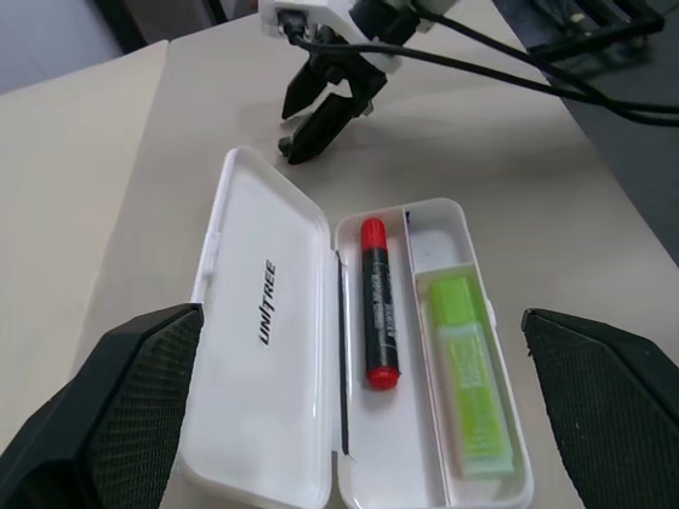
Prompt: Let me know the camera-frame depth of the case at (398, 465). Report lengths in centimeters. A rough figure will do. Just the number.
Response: 22

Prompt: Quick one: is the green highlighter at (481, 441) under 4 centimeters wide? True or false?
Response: True

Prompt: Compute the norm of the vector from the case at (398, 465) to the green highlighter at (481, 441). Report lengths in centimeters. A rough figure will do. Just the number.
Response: 4

